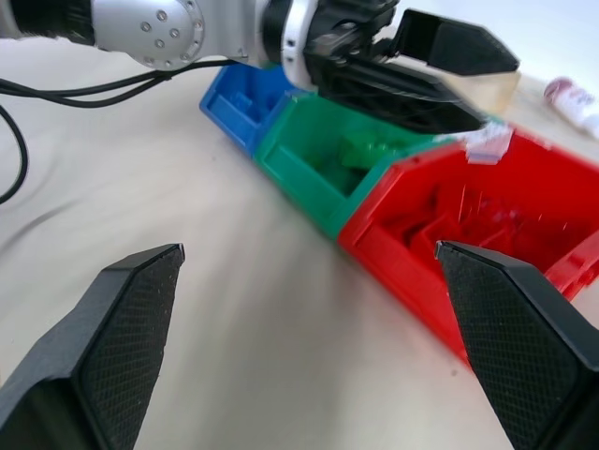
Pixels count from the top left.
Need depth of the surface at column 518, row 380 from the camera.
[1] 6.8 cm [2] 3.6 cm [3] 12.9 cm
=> 1
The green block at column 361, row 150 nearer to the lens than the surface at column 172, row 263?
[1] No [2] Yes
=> 1
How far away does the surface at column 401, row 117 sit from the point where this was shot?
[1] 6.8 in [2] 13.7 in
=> 1
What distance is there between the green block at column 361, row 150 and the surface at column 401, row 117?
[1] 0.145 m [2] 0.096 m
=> 1
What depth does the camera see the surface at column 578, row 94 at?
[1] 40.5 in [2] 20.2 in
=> 2
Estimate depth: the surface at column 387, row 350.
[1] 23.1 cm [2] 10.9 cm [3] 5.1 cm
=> 1
